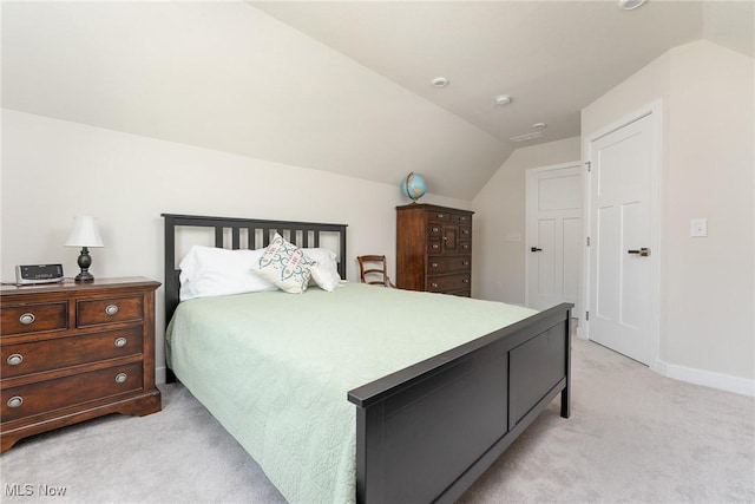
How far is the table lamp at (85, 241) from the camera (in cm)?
190.2
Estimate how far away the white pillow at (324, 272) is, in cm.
267.4
